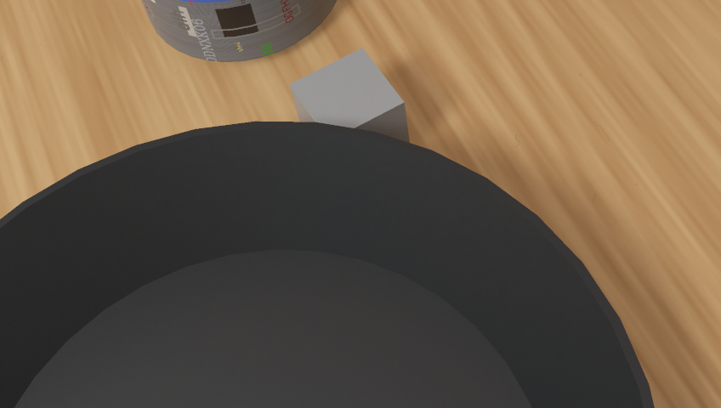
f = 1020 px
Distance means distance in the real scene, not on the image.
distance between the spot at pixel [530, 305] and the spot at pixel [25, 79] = 240 mm.
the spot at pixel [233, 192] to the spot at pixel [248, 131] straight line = 24 mm.
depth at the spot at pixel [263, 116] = 407 mm.
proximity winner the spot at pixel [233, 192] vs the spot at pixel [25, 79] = The spot at pixel [233, 192].
